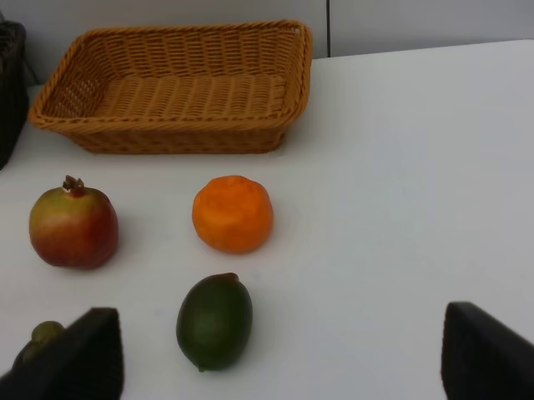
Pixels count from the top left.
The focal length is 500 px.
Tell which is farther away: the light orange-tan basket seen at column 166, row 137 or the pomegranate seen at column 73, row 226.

The light orange-tan basket

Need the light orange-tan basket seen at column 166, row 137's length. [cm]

30.2 cm

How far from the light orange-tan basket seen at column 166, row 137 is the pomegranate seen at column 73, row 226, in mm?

151 mm

